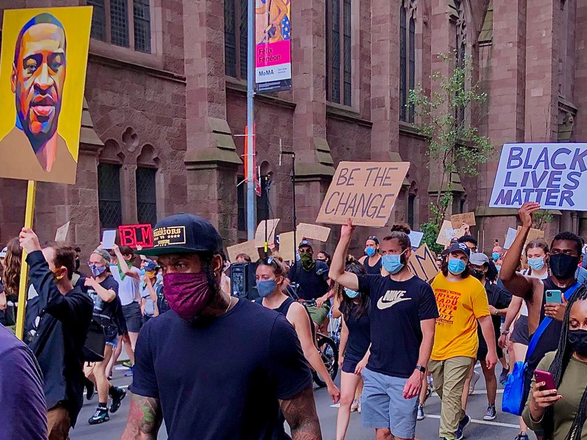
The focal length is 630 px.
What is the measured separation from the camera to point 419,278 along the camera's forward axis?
536 cm

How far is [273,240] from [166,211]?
13.5 feet

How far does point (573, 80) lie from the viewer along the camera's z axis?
38986 mm

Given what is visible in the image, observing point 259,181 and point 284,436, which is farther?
point 259,181

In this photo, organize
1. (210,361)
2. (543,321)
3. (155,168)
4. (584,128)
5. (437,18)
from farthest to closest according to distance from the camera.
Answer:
1. (584,128)
2. (437,18)
3. (155,168)
4. (543,321)
5. (210,361)

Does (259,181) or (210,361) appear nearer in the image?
(210,361)

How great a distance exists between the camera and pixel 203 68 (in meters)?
17.1

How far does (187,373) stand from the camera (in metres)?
2.42

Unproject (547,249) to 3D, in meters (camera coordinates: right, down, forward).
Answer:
(2.41, 0.28, 5.92)

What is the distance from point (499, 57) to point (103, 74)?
2268 cm

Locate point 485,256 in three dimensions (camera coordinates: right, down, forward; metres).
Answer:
(2.50, 0.47, 8.13)

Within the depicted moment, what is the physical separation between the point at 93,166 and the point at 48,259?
991 centimetres

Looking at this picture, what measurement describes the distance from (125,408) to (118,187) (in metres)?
9.20

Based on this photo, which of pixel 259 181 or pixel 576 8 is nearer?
pixel 259 181

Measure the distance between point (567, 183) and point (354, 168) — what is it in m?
2.30

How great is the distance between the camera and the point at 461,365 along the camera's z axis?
6328 mm

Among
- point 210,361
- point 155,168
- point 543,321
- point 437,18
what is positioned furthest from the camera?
point 437,18

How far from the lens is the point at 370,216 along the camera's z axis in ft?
21.6

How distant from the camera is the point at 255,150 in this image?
1905cm

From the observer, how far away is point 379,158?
81.8 feet

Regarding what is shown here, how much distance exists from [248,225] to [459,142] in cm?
1682

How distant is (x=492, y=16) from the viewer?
105 feet

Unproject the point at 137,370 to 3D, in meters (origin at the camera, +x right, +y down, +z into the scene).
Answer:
(-0.65, 0.63, 2.68)
